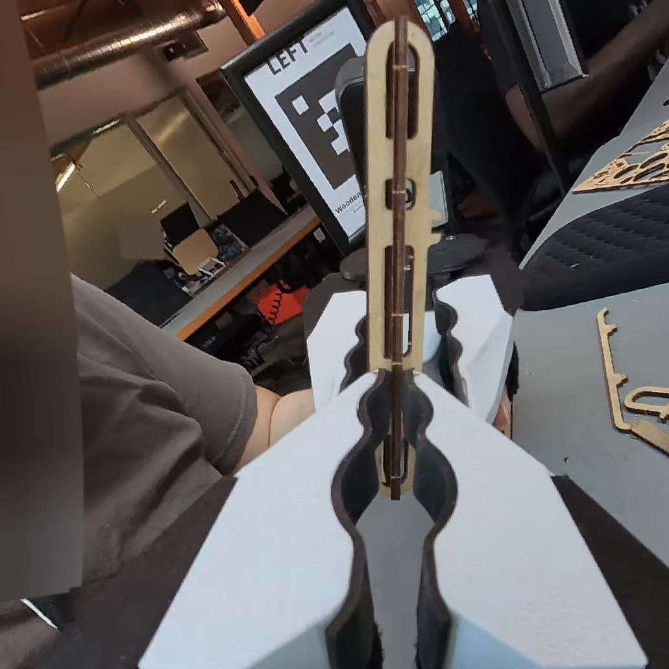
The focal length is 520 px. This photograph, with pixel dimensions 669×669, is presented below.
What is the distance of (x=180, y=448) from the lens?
37.6 cm

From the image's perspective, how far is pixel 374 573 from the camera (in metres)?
0.260

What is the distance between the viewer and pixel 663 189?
1.309 ft

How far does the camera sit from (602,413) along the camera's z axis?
10.06 inches

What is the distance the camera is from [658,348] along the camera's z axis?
272mm

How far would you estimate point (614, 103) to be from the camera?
102.1 cm

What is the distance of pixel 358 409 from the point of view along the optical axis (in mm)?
113

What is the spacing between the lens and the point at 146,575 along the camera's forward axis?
0.248 ft
